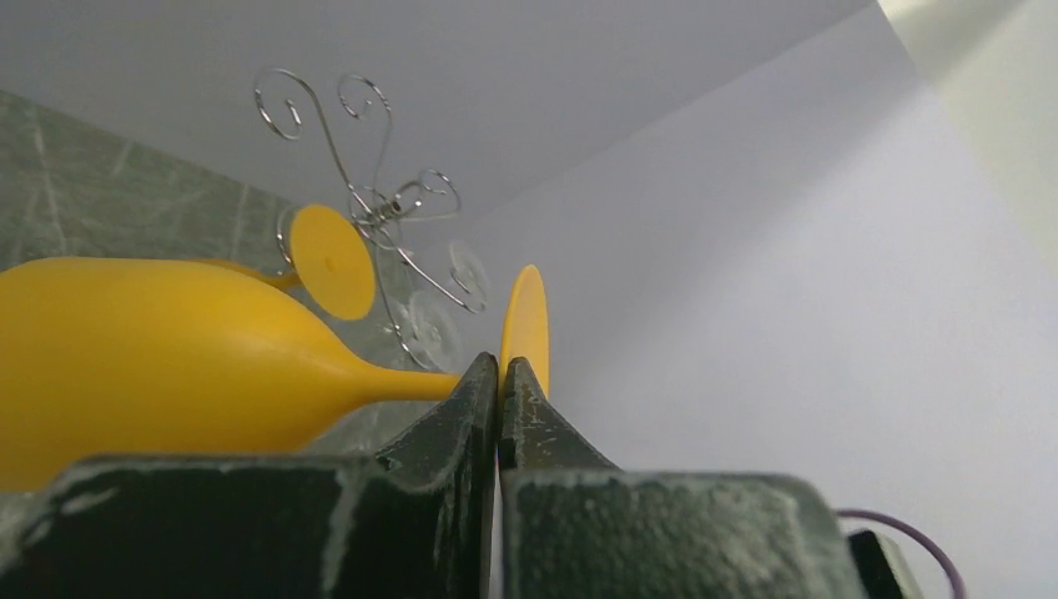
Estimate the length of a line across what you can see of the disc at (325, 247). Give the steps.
Actual size: about 7.6 cm
Opposite edges: (305, 207), (360, 318)
Apparent size = sqrt((360 - 305)^2 + (318 - 207)^2) = 124 px
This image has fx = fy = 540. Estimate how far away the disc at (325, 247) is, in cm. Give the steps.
Distance from the camera = focal length * actual size / apparent size = 540 * 7.6 / 124 = 33.1 cm
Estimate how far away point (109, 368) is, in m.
0.144
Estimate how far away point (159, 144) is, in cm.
64.9
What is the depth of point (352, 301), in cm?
34.3
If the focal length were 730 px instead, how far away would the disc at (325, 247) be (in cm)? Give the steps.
Distance from the camera = focal length * actual size / apparent size = 730 * 7.6 / 124 = 44.7 cm
